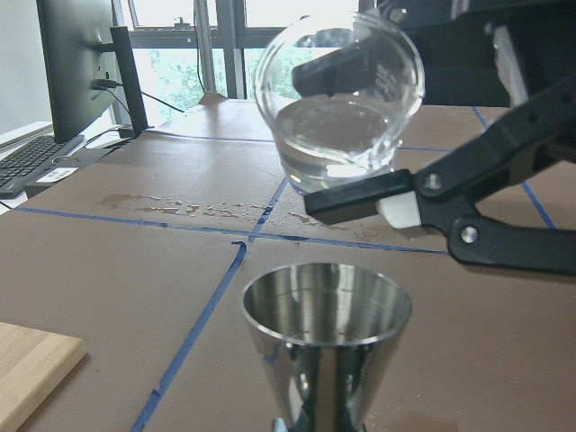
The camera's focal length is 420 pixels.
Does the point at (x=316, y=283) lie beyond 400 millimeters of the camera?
no
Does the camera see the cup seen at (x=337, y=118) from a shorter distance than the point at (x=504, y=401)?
yes
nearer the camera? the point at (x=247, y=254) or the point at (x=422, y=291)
point at (x=422, y=291)
